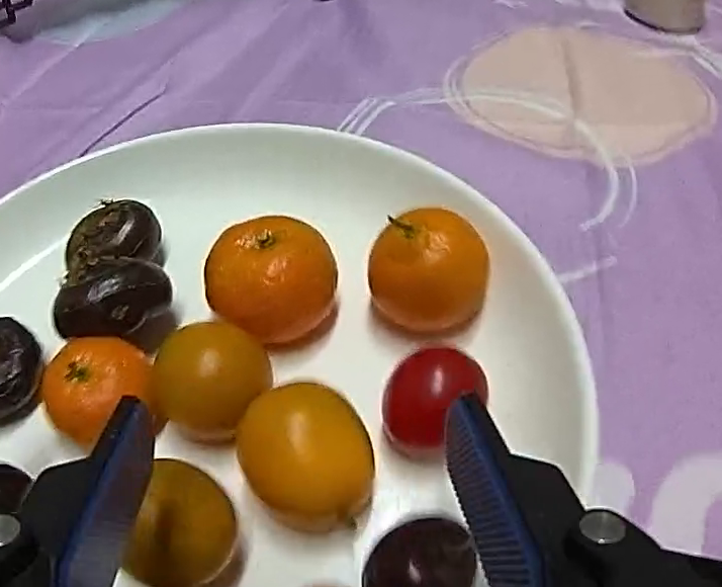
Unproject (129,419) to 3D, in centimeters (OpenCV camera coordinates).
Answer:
(-4.2, 2.4, 10.8)

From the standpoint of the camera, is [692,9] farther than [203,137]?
Yes

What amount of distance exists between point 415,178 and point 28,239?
0.542ft

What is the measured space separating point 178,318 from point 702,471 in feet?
0.632

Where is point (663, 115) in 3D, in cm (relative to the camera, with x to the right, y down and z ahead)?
(16.9, -9.4, 30.4)

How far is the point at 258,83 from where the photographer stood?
358mm

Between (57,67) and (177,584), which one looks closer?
(177,584)

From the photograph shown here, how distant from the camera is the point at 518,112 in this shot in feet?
1.044

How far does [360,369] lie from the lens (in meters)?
0.207

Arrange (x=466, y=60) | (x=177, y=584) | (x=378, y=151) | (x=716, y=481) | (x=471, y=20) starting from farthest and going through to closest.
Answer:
(x=471, y=20) → (x=466, y=60) → (x=378, y=151) → (x=716, y=481) → (x=177, y=584)

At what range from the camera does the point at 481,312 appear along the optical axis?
0.207 meters

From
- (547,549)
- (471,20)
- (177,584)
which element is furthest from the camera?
(471,20)

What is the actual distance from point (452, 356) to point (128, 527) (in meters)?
0.101

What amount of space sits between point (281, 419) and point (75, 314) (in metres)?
0.085

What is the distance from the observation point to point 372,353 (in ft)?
0.691

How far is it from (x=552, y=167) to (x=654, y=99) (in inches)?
3.85

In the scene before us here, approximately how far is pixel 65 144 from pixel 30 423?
19.0cm

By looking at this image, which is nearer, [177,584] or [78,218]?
[177,584]

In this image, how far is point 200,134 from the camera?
259 mm

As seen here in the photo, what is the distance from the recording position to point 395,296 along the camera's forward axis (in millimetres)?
198

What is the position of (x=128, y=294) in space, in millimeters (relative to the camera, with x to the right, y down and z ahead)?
(-76, 1, 195)

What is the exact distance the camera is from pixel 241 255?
0.199 metres

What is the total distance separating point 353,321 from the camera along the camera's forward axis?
0.221 metres
